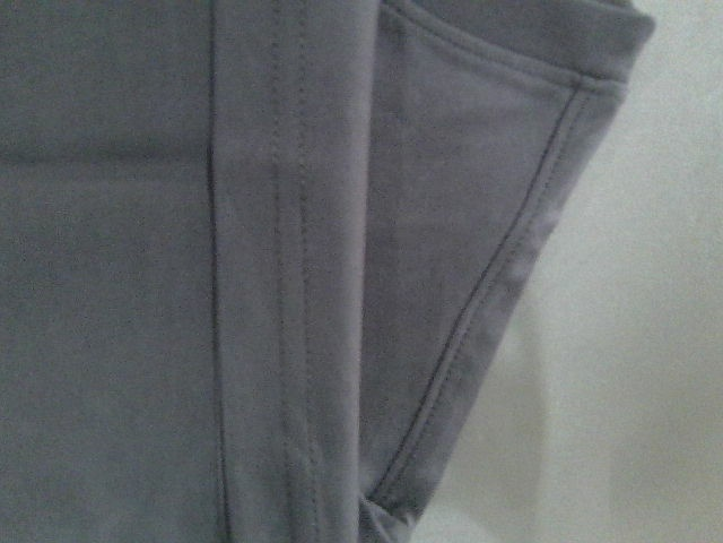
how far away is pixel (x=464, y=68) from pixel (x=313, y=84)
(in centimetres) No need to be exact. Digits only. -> 4
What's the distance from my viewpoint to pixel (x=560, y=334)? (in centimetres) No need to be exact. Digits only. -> 15
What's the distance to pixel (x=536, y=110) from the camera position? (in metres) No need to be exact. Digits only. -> 0.14
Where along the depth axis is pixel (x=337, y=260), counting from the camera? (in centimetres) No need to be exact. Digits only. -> 13
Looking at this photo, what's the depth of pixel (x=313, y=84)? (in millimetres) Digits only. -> 127
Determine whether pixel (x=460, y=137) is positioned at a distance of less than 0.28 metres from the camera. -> yes
